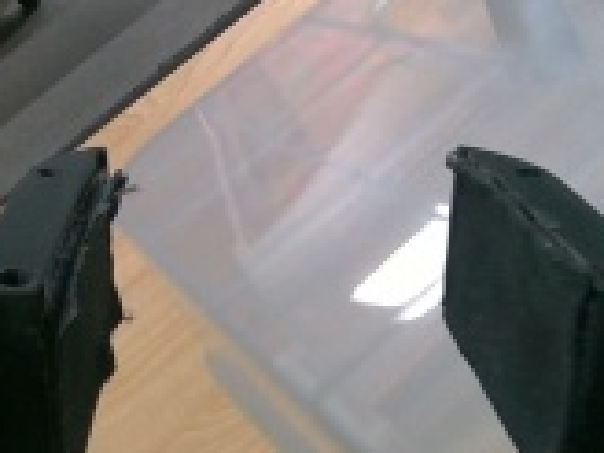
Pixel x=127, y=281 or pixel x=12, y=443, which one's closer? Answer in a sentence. For pixel x=12, y=443 versus pixel x=127, y=281, closer to the camera is pixel x=12, y=443.
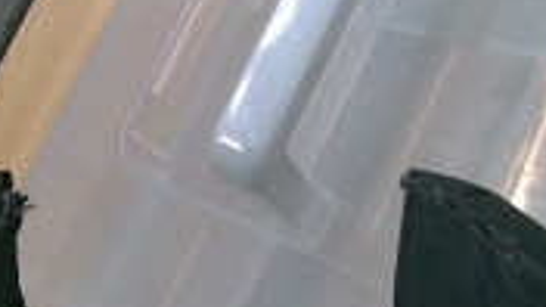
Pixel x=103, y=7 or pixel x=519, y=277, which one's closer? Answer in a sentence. For pixel x=519, y=277 versus pixel x=103, y=7, closer to the camera is pixel x=519, y=277.
